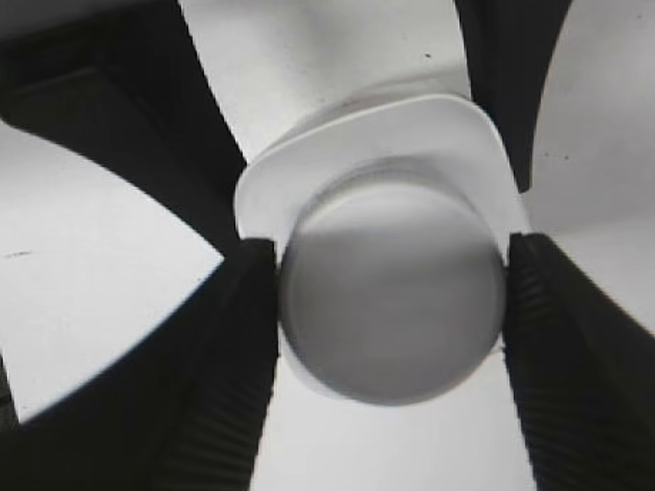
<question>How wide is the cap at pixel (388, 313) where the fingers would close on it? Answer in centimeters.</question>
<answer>3.7</answer>
